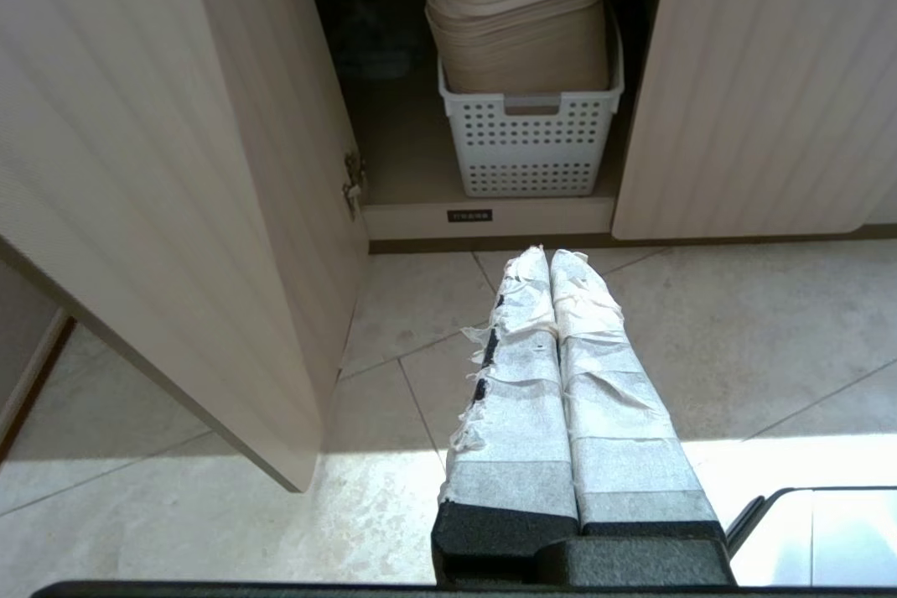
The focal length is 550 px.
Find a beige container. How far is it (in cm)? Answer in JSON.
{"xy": [519, 41], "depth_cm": 71.8}
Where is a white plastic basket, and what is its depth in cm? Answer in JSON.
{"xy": [530, 154], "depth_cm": 84.5}
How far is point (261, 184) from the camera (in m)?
0.551
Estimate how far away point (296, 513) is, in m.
0.709
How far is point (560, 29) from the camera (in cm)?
71.9
